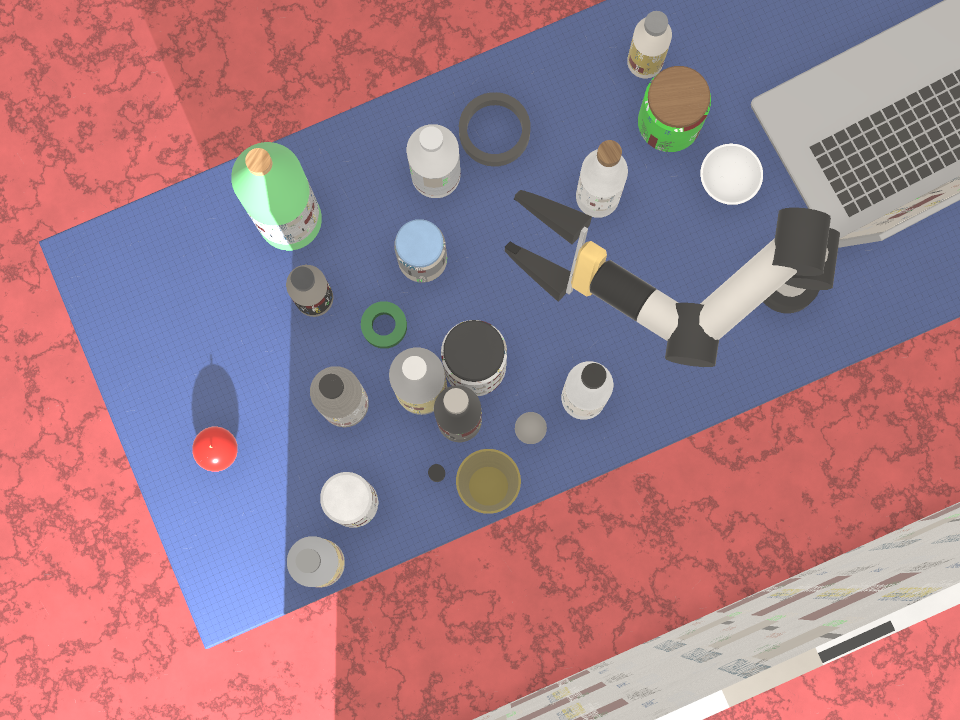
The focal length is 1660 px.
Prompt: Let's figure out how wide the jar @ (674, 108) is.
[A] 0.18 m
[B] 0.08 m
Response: B

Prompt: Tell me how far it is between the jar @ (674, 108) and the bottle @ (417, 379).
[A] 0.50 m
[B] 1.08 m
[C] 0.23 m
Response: A

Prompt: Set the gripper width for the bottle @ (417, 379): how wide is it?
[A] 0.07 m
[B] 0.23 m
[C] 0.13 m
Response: A

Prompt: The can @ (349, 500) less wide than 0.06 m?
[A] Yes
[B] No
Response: B

